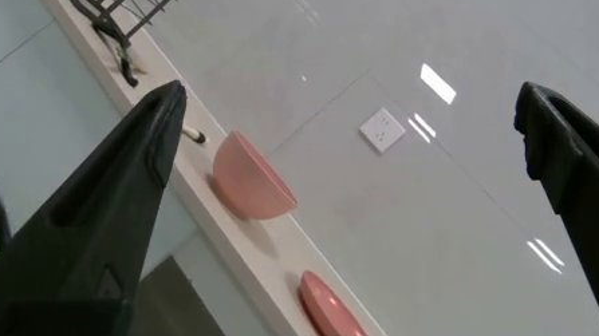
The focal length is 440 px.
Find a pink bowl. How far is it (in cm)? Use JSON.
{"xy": [249, 186], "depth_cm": 56.7}
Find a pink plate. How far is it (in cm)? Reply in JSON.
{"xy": [315, 287], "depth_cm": 59.0}
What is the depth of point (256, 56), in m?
1.240
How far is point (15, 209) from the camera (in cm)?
55.6
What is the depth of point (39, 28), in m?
0.637
